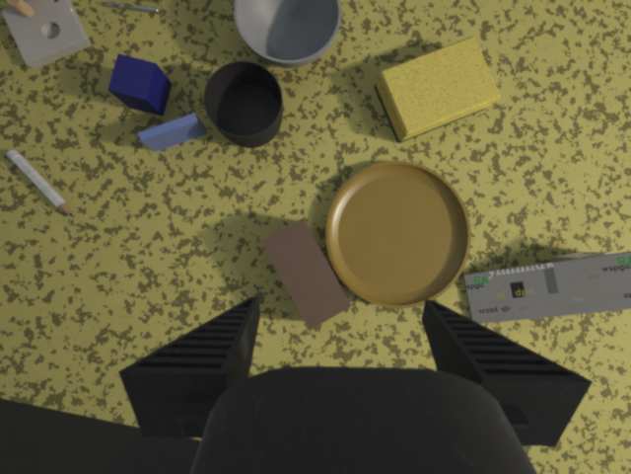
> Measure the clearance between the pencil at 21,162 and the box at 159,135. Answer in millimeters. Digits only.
104
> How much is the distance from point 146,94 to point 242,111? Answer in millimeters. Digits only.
91
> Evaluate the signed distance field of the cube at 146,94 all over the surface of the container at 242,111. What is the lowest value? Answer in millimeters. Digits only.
52
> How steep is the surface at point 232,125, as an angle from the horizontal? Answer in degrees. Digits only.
0
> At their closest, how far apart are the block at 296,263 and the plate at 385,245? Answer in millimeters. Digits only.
4
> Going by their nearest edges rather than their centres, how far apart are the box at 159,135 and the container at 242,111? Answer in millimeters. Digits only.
12
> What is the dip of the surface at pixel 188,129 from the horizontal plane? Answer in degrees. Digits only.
90
